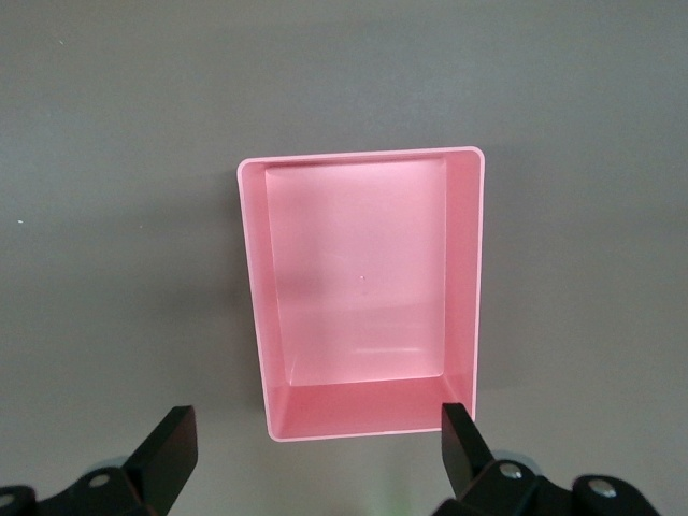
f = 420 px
<question>By how much, and which way, is the pink bin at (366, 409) off to the side of the gripper?</question>
<answer>1.5 inches to the right, approximately.</answer>
